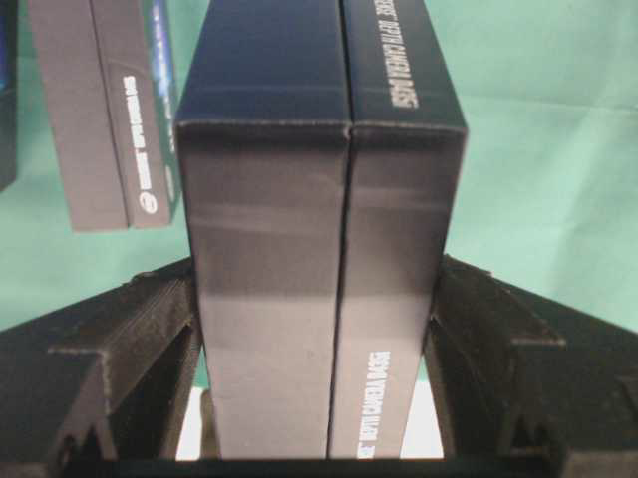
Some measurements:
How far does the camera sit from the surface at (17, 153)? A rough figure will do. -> 43 cm.
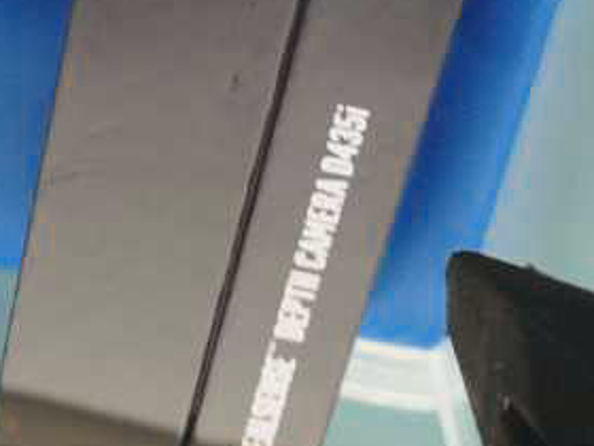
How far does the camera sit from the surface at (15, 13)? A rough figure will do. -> 27 cm.
